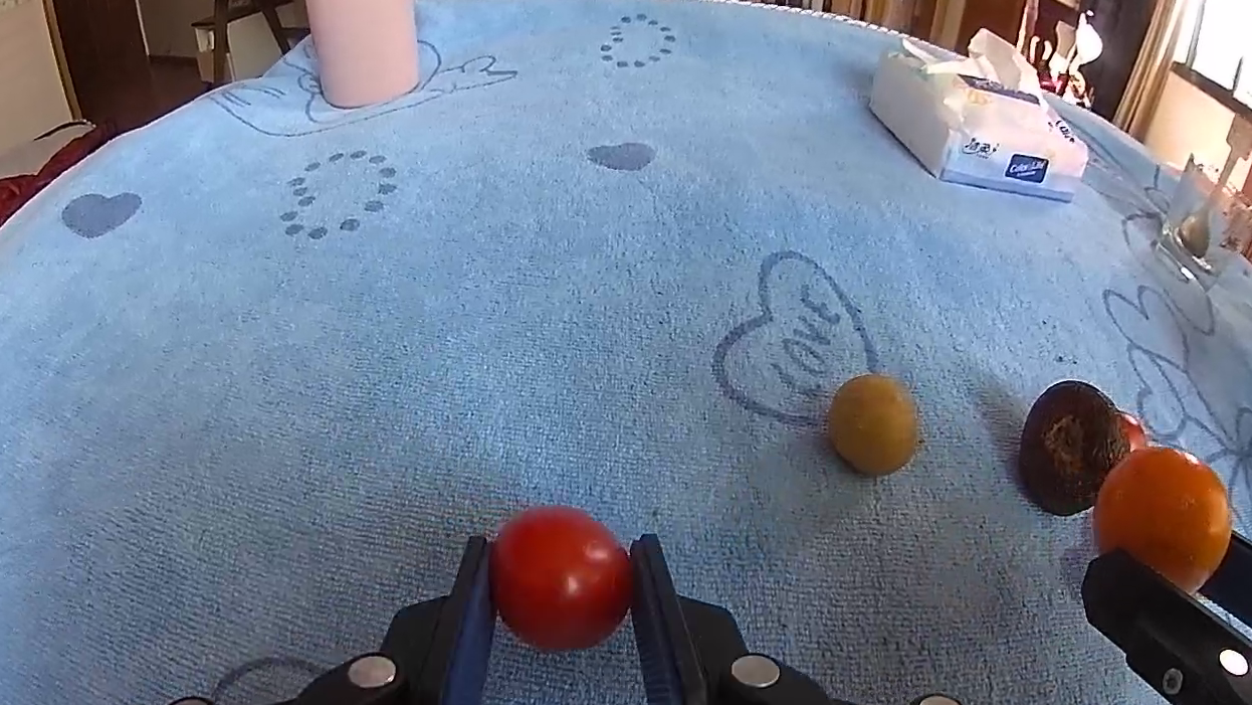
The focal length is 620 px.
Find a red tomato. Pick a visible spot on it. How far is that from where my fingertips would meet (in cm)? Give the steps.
Where the fingertips would meet: at (560, 556), depth ~ 13.1 cm
Red tomato: at (561, 577), depth ~ 10.4 cm
Forward = object depth - fingertip depth = 10.4 - 13.1 = -2.7 cm
Right of the fingertips ~ 0.0 cm
Down from the fingertips ~ -0.3 cm
Distance = sqrt(forward**2 + right**2 + down**2) = sqrt((-2.7)**2 + 0.0**2 + (-0.3)**2) = 2.7 cm
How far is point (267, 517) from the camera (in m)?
0.144
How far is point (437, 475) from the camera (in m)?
0.158
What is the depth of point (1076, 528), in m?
0.142
